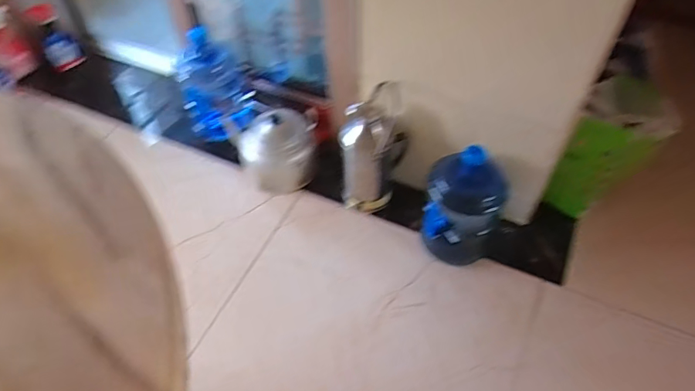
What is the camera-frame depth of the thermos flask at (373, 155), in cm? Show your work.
Edge pixels: (382, 81), (367, 213)
Real size parallel to the image plane ~ 38.8 cm
Size in the image = sqrt((382 - 367)**2 + (213 - 81)**2) = 133 px
Focal length ~ 490 px
Depth = focal length * real size / size in the image = 490 * 38.8 / 133 = 142.9 cm
